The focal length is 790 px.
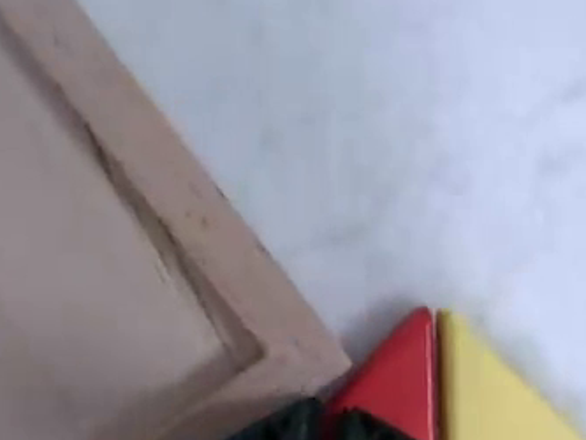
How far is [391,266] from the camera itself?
0.428 feet

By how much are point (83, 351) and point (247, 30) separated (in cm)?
5.7

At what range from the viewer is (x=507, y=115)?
0.132 metres

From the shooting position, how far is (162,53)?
12.9 centimetres

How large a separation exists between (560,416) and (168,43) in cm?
8.7

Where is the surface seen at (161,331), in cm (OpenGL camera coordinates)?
(-2.1, -1.8, -12.8)

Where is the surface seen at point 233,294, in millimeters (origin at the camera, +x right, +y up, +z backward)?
(-9, -11, -122)

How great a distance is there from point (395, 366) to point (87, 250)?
5.2 cm

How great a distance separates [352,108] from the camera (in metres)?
0.131

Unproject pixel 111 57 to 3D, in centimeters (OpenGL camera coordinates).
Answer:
(-2.7, 2.4, -12.4)

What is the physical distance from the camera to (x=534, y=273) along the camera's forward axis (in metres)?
0.132

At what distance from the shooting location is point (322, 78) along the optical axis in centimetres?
13.0

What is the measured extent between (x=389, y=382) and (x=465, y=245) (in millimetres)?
27

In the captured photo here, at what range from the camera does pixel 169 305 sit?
0.128 meters

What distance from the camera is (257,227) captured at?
0.426 feet

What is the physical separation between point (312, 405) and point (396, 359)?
0.016 metres

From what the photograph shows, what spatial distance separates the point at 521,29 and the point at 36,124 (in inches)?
3.09

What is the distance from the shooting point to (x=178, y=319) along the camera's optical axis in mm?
128
